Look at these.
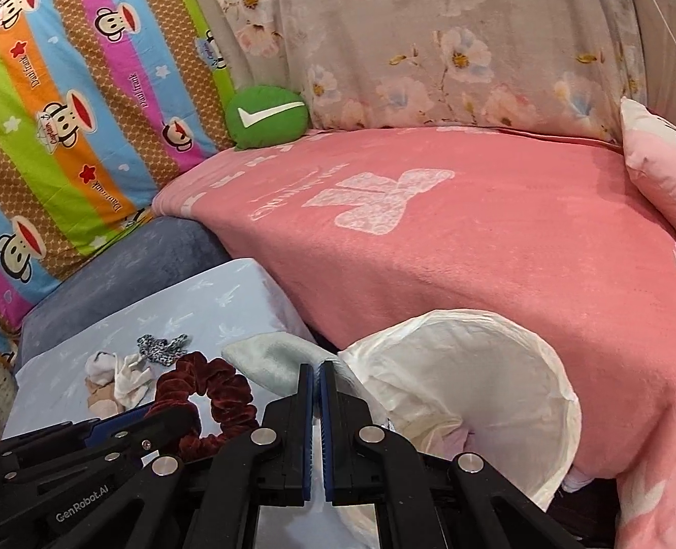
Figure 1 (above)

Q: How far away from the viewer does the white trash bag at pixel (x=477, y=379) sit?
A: Around 35.2 cm
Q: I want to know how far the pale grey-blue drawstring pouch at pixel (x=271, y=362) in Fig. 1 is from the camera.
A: Around 13.8 cm
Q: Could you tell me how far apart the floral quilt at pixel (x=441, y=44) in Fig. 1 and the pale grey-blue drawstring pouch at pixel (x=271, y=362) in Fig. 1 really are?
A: Around 94.8 cm
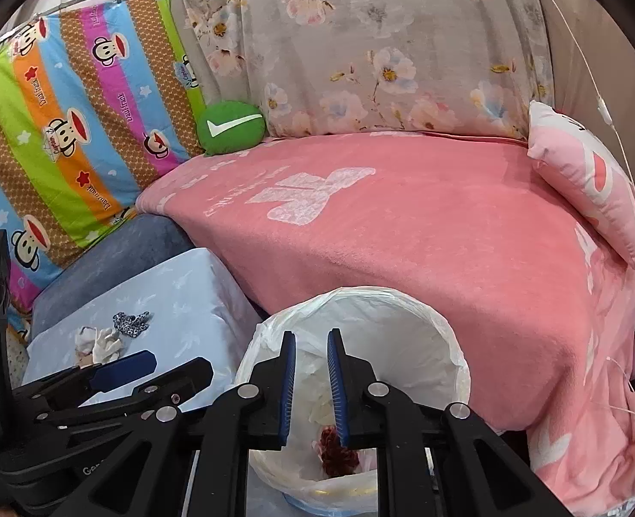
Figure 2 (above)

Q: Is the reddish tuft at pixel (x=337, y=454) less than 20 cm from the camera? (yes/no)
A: No
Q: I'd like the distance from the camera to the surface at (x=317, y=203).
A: Around 50.4 cm
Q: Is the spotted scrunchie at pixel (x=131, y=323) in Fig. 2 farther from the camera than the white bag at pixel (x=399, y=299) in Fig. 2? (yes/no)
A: Yes
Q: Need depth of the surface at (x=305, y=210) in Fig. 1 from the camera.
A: Around 56.5 cm
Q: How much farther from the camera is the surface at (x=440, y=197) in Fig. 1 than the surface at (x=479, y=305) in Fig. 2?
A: 24.6 cm
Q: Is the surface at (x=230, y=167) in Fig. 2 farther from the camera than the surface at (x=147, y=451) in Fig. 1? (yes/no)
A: Yes
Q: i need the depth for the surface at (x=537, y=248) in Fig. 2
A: Around 28.5 cm
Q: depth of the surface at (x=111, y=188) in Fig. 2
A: Around 86.8 cm
